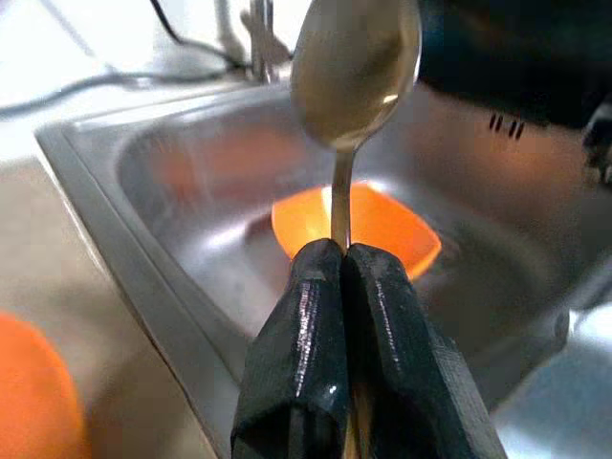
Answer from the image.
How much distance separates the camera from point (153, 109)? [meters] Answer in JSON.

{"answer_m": 0.404}

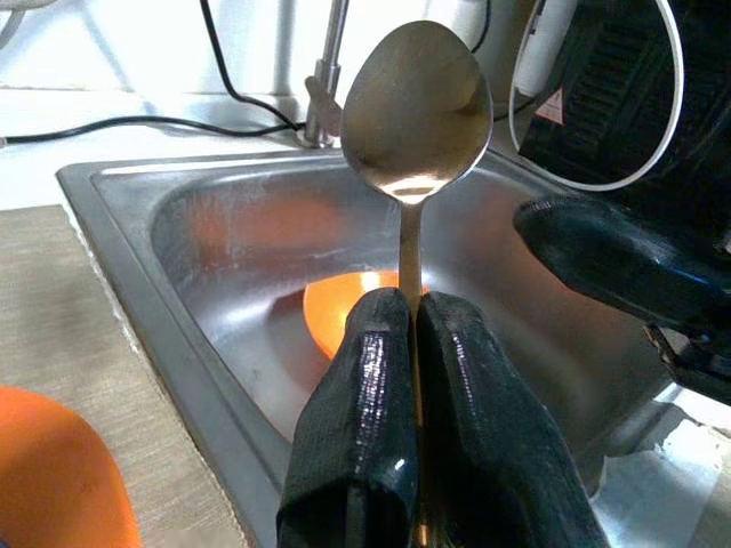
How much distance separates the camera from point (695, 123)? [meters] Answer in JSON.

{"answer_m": 0.503}

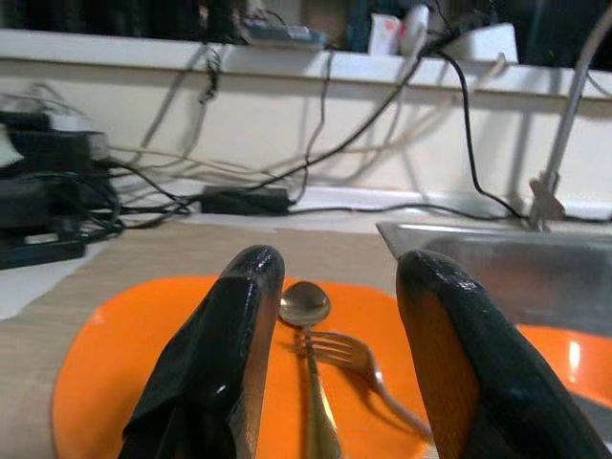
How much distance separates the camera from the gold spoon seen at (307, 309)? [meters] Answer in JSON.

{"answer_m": 0.309}

